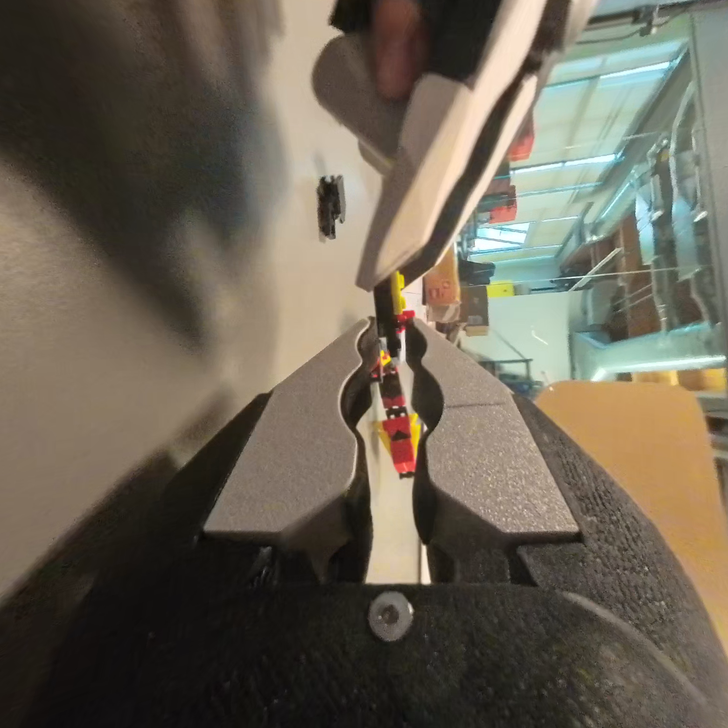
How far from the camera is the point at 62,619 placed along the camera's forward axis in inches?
2.95

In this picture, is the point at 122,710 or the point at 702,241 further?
the point at 702,241

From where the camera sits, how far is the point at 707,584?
42.9 centimetres

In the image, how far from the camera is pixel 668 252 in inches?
143.88

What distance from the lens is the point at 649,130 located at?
396.9cm

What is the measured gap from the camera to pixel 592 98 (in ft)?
12.34

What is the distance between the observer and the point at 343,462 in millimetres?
78

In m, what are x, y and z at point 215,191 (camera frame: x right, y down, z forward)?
(-0.044, -0.053, 0.117)

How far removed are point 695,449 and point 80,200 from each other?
2.128ft

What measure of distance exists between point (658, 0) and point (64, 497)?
397.2cm

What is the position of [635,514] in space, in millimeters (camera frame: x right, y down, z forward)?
(49, 26, 64)

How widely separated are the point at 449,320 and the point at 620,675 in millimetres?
487

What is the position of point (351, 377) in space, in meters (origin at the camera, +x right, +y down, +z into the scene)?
(-0.003, 0.003, 0.102)

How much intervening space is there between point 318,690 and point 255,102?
166 millimetres

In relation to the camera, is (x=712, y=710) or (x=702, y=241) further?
(x=702, y=241)

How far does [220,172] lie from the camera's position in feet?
0.39

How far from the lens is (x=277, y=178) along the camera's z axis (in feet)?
0.50

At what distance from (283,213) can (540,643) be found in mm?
157

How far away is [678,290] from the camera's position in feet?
11.75

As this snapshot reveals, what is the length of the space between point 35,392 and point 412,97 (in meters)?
0.12
